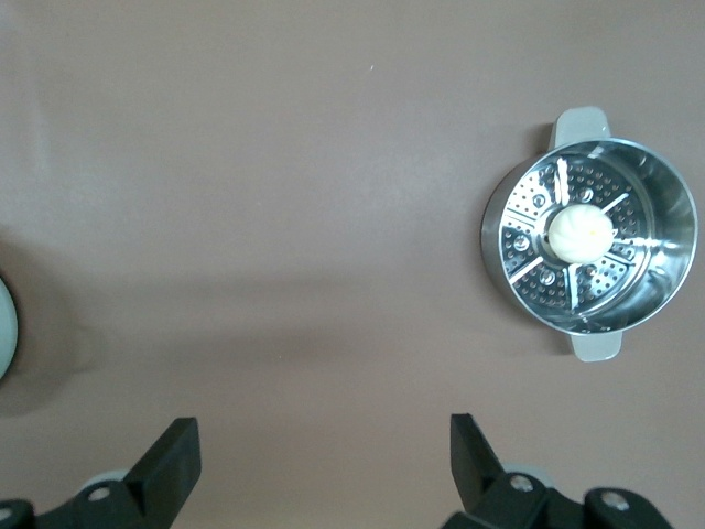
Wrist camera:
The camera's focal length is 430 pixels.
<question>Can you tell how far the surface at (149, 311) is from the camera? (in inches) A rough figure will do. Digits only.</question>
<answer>24</answer>
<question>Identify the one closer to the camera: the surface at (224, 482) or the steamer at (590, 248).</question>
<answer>steamer at (590, 248)</answer>
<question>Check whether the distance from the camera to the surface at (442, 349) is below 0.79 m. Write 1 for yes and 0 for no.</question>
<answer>1</answer>
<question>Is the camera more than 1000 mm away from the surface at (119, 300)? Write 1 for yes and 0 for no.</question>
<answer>0</answer>
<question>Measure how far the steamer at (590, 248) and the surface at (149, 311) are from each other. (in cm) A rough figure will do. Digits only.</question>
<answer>60</answer>
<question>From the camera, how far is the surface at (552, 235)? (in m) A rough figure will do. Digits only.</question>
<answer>0.57</answer>
